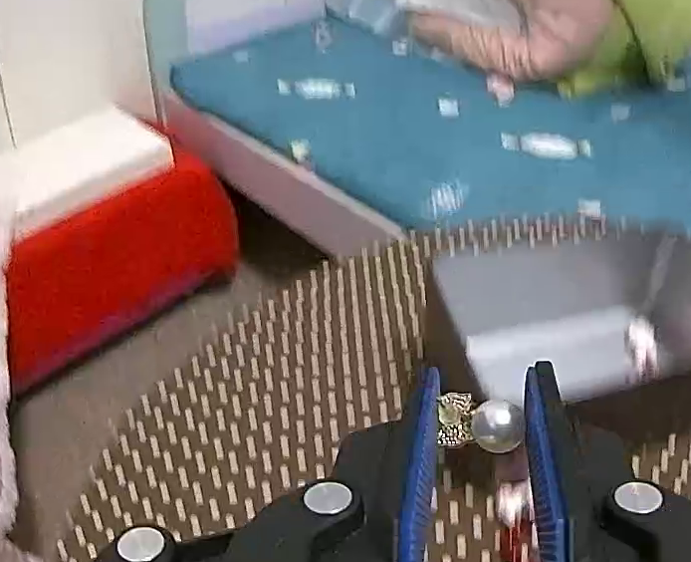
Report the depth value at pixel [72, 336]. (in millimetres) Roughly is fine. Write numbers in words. one thousand one hundred fifty-two millimetres
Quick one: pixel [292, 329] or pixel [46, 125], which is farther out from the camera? pixel [46, 125]
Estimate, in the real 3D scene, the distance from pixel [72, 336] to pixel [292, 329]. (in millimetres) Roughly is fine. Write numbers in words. nine hundred sixty-nine millimetres
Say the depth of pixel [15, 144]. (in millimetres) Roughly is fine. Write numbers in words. one thousand two hundred twenty-five millimetres
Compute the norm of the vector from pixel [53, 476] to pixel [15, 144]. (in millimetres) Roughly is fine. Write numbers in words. seven hundred eight millimetres
